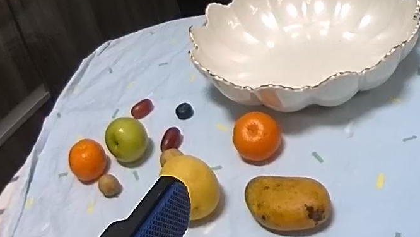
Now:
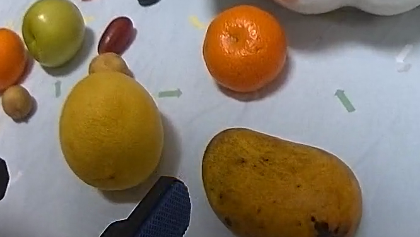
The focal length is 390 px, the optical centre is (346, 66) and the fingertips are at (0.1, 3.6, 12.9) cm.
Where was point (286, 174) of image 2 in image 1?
[289, 189]
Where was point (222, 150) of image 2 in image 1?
[255, 185]
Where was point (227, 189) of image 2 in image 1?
[261, 201]
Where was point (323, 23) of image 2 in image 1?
[300, 117]
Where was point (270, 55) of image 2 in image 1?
[272, 137]
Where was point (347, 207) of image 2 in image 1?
[322, 199]
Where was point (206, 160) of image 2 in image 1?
[247, 192]
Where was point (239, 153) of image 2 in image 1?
[265, 184]
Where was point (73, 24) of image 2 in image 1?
[141, 134]
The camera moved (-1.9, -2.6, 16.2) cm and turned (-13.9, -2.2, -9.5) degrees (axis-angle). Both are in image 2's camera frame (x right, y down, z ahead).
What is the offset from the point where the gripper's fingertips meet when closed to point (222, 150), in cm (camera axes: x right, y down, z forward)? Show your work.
Match in image 1: (255, 185)
Lens distortion: too large to triangulate
Depth by eye ≈ 15.8 cm
Right of the camera ≈ -5.3 cm
Down from the camera ≈ 3.6 cm
Offset = (right, down, depth) − fingertips = (-5.3, 3.6, 15.8) − (0.1, 3.6, 12.9) = (-5.4, 0.0, 2.9) cm
Between the fingers? no
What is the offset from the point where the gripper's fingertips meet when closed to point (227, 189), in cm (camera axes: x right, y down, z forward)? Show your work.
Match in image 1: (261, 201)
Lens distortion: large, but it has little effect on this depth
With the camera's turn undone = (261, 201) rotated by (13.9, 2.2, 9.5) degrees = (268, 88)
Disparity in y = 88 − 189 = -101 px
Pixels from centre = 88 − 66 = 22 px
Depth = (focal length × move down − pixels from centre × move ahead) / disparity = (390 × (-2.6) − 22 × 16.2) / (-101) = (-1014 − 356.4) / (-101) = -1370.4 / (-101) = 13.6 cm
Right of the camera ≈ -4.5 cm
Down from the camera ≈ 4.6 cm
Offset = (right, down, depth) − fingertips = (-4.5, 4.6, 13.6) − (0.1, 3.6, 12.9) = (-4.6, 1.0, 0.7) cm
Between the fingers? maybe
